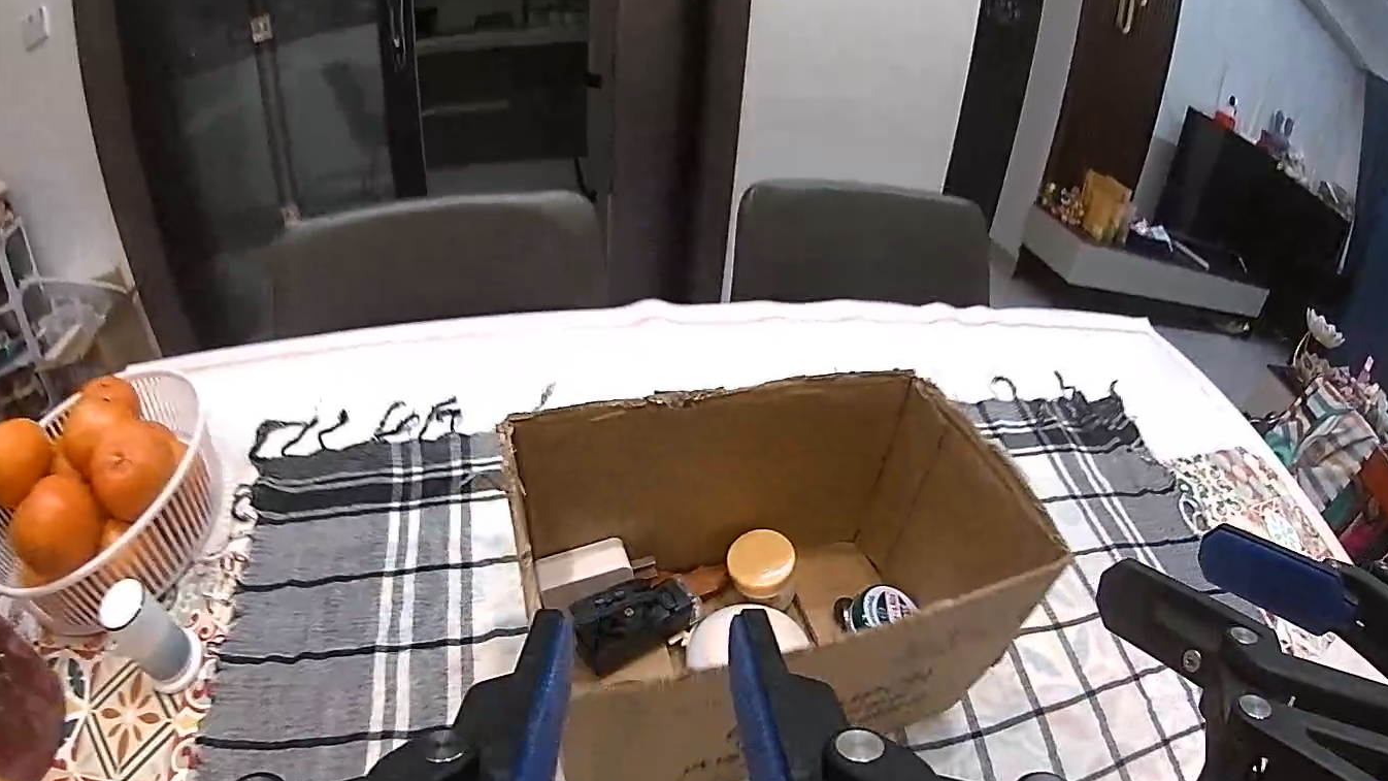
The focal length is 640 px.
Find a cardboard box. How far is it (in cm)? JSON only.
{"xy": [871, 472], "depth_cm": 38.2}
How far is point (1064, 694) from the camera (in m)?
0.343
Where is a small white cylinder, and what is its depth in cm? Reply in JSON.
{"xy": [143, 630], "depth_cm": 28.4}
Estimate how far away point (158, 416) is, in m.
0.445
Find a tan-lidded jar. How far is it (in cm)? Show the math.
Pixel: (762, 556)
Opposite edges: (726, 565), (793, 570)
Size in the image = sqrt((793 - 726)^2 + (570 - 565)^2) = 67 px
Physical size ≈ 3.9 cm
Depth = focal length * physical size / size in the image = 640 * 3.9 / 67 = 37.3 cm
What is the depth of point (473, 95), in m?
2.720
